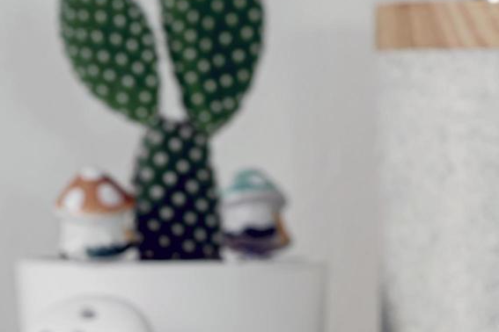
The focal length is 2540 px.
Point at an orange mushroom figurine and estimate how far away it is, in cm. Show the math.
Pixel: (95, 218)
Endpoints: (91, 168), (96, 259)
Span in pixels = √((96 - 91)² + (259 - 168)²) = 91 px
True span ≈ 2.3 cm
Distance = focal length · true span / span in pixels = 2540 · 2.3 / 91 = 64.2 cm
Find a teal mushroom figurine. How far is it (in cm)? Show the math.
Pixel: (254, 215)
Endpoints: (245, 169), (260, 256)
Span in pixels = √((260 - 245)² + (256 - 169)²) = 88 px
True span ≈ 2.2 cm
Distance = focal length · true span / span in pixels = 2540 · 2.2 / 88 = 63.5 cm
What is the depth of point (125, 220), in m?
0.636
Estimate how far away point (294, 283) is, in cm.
62.9
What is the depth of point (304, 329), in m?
0.634
